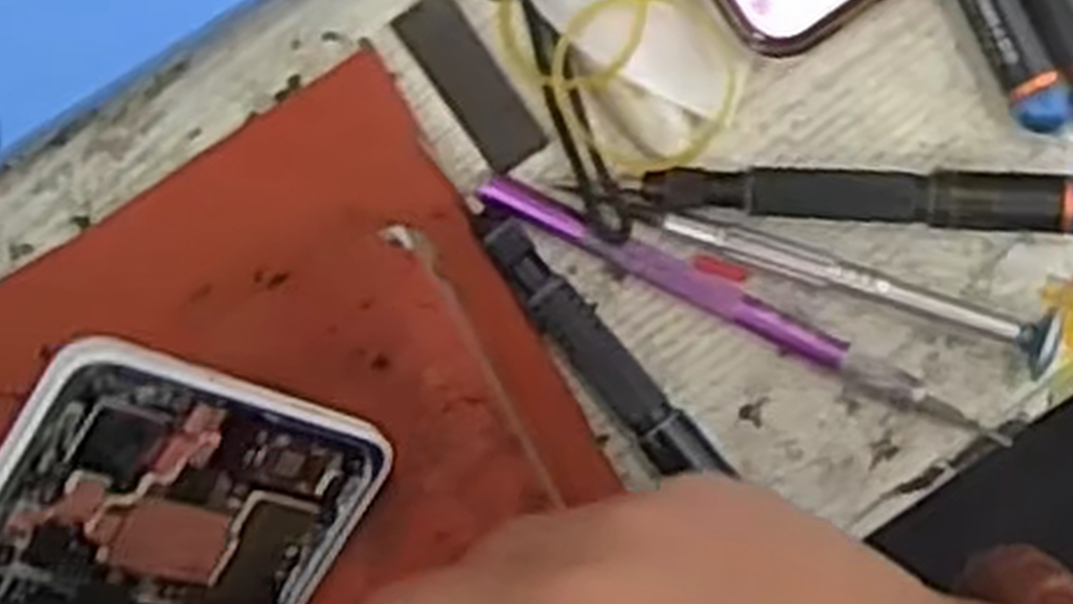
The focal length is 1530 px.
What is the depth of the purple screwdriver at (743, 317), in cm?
35.5
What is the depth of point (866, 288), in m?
0.347
